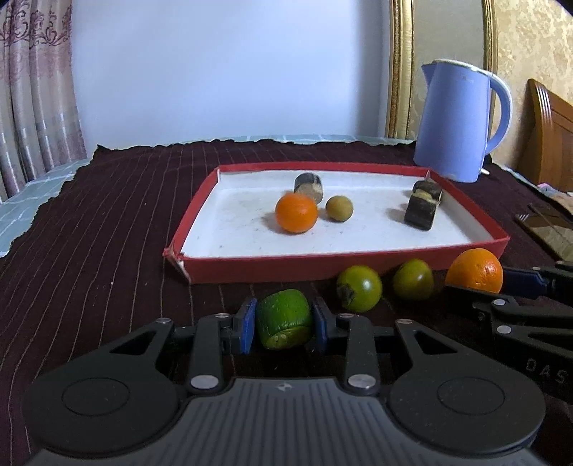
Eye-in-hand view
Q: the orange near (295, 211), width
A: 42 mm
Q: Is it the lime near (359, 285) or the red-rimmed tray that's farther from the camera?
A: The red-rimmed tray
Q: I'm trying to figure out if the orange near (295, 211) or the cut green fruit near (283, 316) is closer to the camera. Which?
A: The cut green fruit
